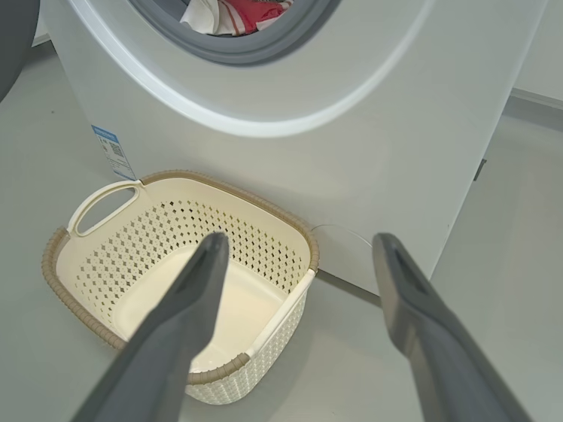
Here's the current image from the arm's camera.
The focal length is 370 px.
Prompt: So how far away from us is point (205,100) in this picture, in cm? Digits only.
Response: 42.1

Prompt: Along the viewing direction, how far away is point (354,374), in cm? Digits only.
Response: 41.3

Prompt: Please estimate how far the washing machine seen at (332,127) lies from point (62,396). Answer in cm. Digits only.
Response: 40.5

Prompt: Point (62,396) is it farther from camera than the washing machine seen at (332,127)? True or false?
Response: true

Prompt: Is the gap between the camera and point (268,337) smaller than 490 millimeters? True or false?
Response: true

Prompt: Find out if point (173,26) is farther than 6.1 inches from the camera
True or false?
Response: true

